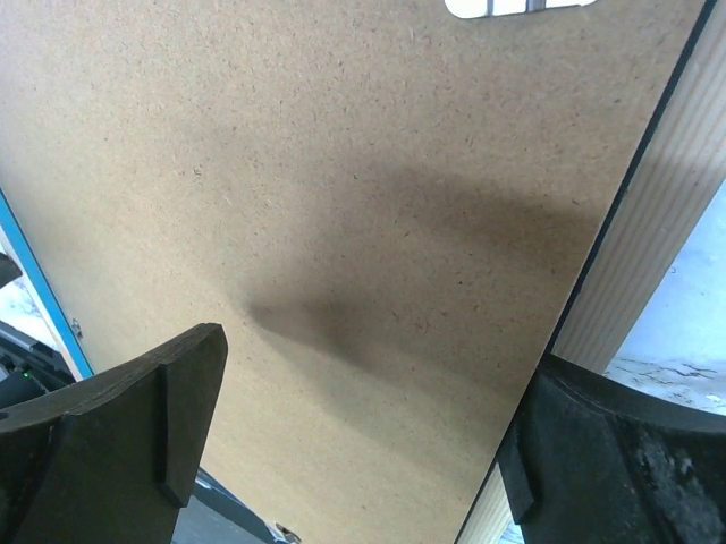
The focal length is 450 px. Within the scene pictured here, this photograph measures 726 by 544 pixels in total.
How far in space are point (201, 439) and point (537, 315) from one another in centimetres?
9.9

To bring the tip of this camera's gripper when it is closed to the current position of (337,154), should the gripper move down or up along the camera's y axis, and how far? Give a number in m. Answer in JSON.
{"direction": "up", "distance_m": 0.050}

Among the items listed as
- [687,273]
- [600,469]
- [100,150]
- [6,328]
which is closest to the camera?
[600,469]

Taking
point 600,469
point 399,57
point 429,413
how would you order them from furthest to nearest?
1. point 429,413
2. point 399,57
3. point 600,469

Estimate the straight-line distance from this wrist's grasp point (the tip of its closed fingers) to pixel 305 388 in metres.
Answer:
0.044

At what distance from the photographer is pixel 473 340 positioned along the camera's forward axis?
0.391 ft

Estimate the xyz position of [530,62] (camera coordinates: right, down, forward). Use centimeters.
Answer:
(3.0, -3.9, 8.1)

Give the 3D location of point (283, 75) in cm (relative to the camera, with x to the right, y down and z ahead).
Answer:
(-2.1, -5.0, 11.1)

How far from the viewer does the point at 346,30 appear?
94 mm

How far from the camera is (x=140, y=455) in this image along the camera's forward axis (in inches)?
3.73

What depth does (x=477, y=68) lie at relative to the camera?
86mm

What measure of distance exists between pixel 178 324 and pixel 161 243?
0.044 meters

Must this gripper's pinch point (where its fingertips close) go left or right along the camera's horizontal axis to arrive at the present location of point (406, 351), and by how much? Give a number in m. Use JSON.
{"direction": "right", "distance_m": 0.018}

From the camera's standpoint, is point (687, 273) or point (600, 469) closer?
point (600, 469)

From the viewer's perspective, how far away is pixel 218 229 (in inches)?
6.22

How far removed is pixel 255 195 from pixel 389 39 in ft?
0.218

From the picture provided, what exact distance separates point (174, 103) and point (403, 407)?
12.3 centimetres

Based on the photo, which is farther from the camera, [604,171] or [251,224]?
[251,224]

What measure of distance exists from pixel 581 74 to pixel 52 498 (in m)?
0.112

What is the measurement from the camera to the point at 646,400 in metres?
0.081

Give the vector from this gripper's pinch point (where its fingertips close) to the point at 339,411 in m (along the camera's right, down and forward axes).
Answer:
(-0.004, 0.034, 0.024)

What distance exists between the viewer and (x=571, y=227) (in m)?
0.091

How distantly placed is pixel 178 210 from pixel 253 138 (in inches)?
2.20

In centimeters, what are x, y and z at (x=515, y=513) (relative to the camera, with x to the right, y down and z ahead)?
(3.8, 6.1, 11.3)

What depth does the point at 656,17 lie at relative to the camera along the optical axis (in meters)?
0.065

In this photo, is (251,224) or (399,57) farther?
(251,224)

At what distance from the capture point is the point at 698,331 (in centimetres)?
12.3
